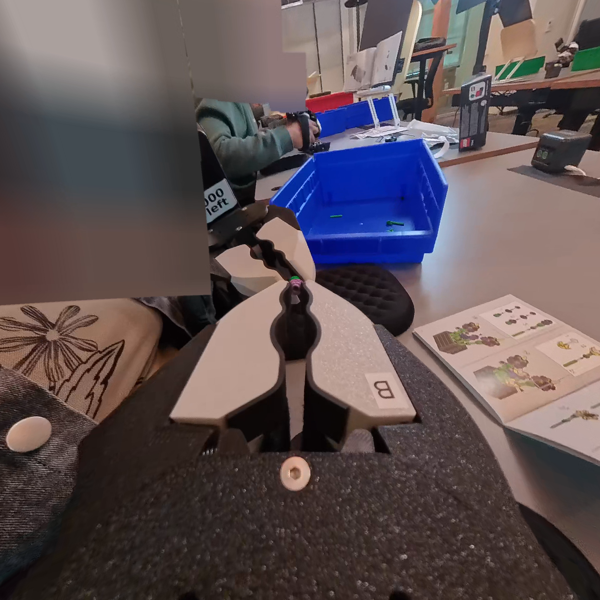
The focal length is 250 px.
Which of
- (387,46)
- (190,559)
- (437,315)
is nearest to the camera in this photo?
(190,559)

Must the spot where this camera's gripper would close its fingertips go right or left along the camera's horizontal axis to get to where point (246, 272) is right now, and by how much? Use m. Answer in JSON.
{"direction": "left", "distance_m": 0.036}

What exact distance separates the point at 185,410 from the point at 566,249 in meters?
0.450

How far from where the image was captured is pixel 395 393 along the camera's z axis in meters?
0.070

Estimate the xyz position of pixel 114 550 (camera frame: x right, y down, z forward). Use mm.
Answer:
(-30, 40, 41)

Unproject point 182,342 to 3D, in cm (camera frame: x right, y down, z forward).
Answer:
(-14.6, 5.2, 31.3)

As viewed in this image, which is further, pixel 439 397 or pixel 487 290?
pixel 487 290

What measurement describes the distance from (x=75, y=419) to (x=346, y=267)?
0.292 metres

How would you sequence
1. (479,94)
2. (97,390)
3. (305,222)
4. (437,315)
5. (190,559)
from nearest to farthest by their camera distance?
(190,559), (97,390), (437,315), (305,222), (479,94)

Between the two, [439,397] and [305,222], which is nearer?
[439,397]

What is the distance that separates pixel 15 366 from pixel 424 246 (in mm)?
377

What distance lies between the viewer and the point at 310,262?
16.9cm

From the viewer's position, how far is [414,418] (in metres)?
0.065

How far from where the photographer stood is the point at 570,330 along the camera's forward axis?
0.224 m

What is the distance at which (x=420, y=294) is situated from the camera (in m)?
0.297

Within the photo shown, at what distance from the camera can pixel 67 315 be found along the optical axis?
191 millimetres

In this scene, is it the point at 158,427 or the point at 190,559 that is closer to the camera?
the point at 190,559

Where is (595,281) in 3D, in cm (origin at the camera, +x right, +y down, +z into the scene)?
(31.3, -1.9, 26.7)

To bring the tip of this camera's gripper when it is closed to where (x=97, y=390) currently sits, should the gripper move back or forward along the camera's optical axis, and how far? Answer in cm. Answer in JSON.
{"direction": "forward", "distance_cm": 3.7}

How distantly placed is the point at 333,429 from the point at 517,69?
327.0 centimetres

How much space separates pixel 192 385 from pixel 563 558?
18.9 centimetres

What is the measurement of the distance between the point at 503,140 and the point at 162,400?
0.972 meters

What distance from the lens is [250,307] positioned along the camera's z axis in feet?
0.342

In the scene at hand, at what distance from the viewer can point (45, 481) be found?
0.132 meters

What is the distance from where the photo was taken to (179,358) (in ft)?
0.263

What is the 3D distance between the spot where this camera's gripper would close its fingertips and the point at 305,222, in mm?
331

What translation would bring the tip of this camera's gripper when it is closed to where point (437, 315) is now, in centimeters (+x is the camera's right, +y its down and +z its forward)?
(14.8, 2.5, 12.5)
